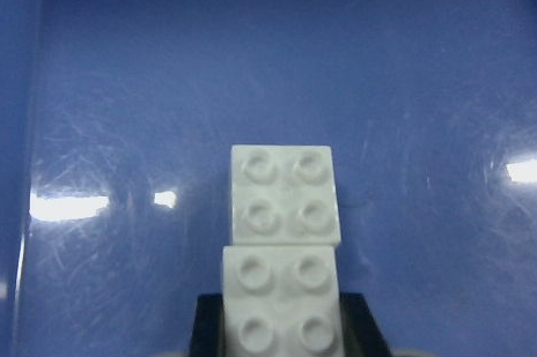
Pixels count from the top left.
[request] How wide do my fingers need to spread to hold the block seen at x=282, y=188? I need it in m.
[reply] 0.031 meters
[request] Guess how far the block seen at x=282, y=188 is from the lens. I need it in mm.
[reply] 163 millimeters
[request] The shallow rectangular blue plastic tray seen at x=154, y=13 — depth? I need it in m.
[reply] 0.220 meters
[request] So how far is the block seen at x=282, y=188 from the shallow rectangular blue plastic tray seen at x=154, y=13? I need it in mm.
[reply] 99 millimeters
